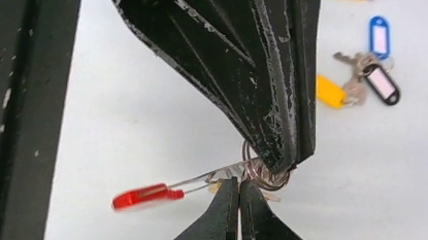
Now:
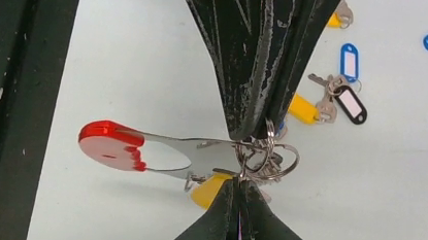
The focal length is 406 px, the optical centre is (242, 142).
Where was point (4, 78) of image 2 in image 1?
[11, 78]
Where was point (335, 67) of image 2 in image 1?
[364, 43]
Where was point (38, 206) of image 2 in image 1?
[54, 209]
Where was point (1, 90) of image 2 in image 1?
[9, 90]
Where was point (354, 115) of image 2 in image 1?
[385, 96]
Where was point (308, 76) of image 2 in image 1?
[333, 56]
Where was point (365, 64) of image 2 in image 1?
[397, 38]
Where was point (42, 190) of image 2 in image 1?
[57, 192]
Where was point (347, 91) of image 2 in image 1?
[377, 69]
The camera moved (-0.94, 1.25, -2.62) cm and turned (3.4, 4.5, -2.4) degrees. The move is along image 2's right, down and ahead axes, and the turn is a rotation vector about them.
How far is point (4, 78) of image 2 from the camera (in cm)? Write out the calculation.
In image 1: (11, 78)
Lens distortion: small
Corrected for the turn = (11, 78) rotated by (-3.4, -4.5, 2.4) degrees = (-28, 89)
Shift in x = -28 - 4 = -32 px
Pixels from centre = -28 - 242 = -270 px
Depth = (focal length * move right - pixels from centre * move ahead) / shift = (406 * (-0.94) - (-270) * (-2.62)) / (-32) = (-381.64 - 707.4) / (-32) = -1089.04 / (-32) = 34.0 cm
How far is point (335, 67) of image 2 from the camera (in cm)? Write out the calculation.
In image 1: (364, 43)
Lens distortion: small
Corrected for the turn = (364, 43) rotated by (-3.4, -4.5, 2.4) degrees = (332, 74)
Shift in y = 74 - 67 = 7 px, too small to triangulate
Depth: about 44.8 cm
